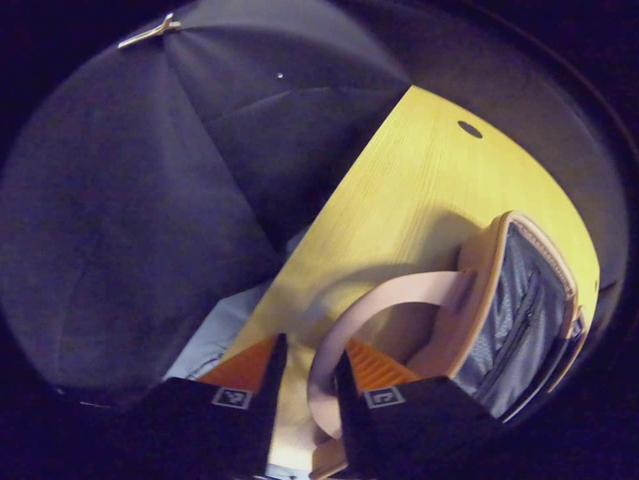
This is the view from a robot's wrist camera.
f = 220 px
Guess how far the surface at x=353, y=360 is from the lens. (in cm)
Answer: 9.8 cm, roughly.
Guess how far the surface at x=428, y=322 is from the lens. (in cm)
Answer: 14.8 cm, roughly.
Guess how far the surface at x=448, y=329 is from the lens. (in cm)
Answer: 11.4 cm, roughly.
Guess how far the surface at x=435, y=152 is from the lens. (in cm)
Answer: 24.9 cm, roughly.
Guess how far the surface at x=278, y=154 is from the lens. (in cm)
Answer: 37.9 cm, roughly.
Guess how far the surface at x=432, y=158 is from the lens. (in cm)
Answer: 24.3 cm, roughly.
